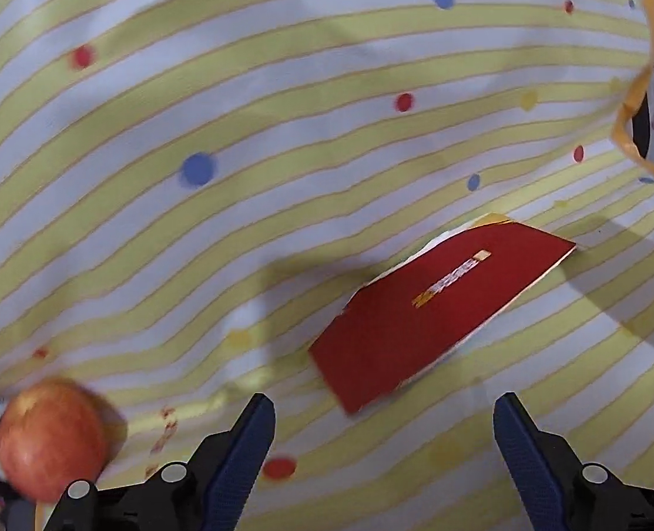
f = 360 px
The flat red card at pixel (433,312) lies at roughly 17.2 cm from the camera.
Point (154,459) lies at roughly 16.0 cm from the camera.
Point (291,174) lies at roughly 15.7 cm from the camera.
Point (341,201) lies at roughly 17.5 cm from the camera.
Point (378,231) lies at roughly 19.3 cm from the camera.
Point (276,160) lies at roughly 15.1 cm from the camera.
